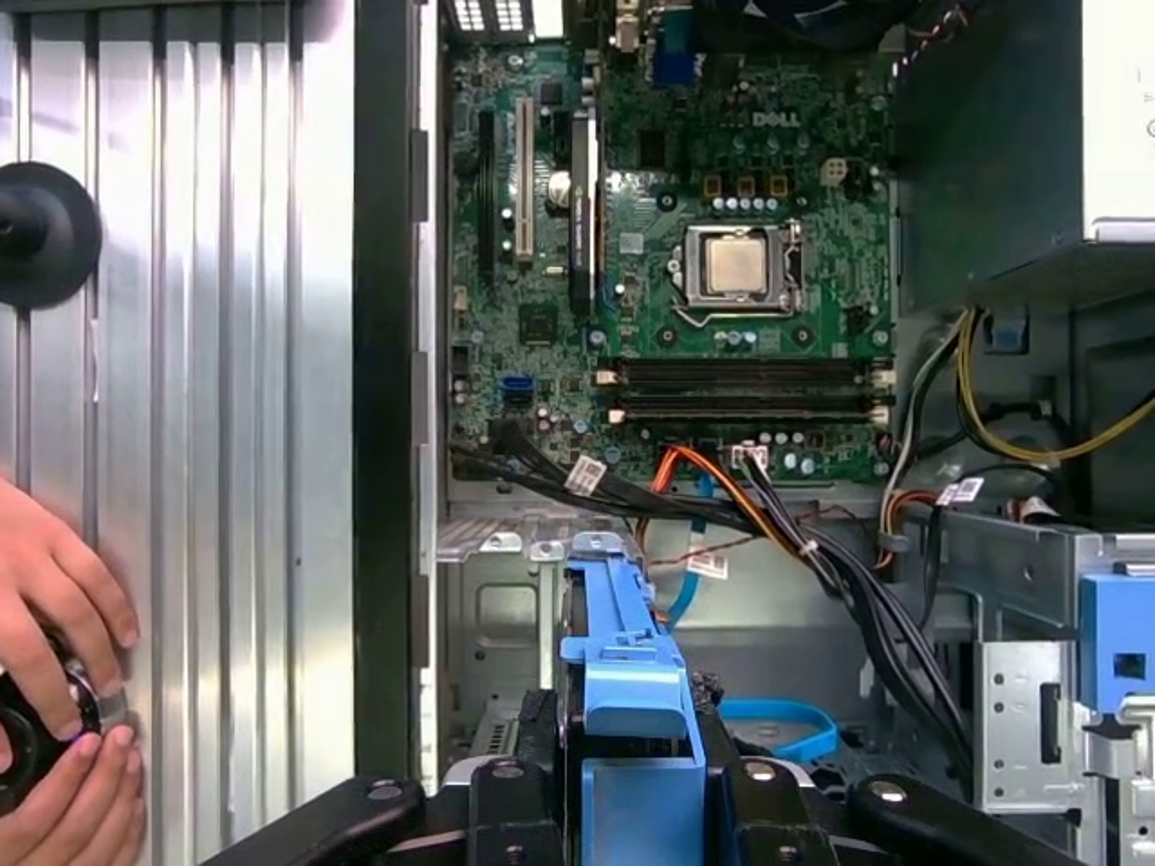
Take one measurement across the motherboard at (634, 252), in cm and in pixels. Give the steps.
Physical size ≈ 24.5 cm
Opposite edges: (450, 252), (890, 252)
Apparent size = 890 - 450 = 440 px
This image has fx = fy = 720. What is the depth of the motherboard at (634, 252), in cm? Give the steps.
Distance = focal length × physical size / apparent size = 720 × 24.5 / 440 = 40.1 cm
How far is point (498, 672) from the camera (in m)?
0.41
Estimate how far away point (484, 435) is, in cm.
39.1
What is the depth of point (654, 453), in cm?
39.2
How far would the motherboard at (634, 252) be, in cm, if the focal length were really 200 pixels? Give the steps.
Distance = focal length × physical size / apparent size = 200 × 24.5 / 440 = 11.1 cm
